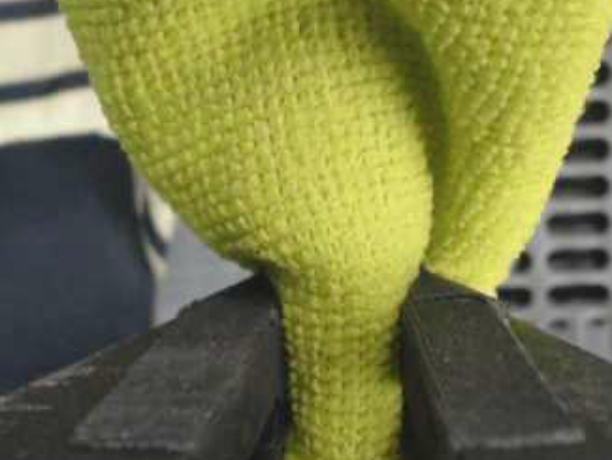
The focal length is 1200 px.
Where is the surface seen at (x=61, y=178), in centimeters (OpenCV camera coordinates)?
(-7.5, -1.6, 37.3)

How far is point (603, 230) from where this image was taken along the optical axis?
478mm

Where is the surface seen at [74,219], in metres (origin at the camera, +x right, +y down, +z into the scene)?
(-0.072, -0.003, 0.376)

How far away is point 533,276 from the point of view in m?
0.47

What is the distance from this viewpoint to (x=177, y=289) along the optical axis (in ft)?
1.33

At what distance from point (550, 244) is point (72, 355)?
0.19m

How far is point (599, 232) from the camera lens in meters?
0.48

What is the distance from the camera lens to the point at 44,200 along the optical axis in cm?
37.5

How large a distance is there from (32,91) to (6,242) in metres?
0.07

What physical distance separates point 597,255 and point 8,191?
0.774 ft

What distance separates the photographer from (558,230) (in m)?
0.48

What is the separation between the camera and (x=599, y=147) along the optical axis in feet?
1.54

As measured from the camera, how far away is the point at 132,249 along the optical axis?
383 millimetres

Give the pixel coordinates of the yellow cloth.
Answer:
(336, 151)
